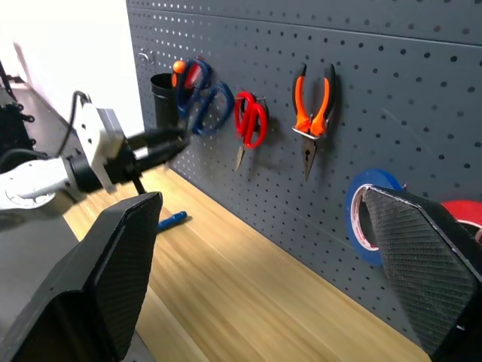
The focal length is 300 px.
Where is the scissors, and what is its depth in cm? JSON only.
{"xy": [250, 112], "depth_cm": 46.8}
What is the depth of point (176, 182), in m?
0.757
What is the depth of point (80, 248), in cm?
6.7
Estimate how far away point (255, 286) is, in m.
0.504
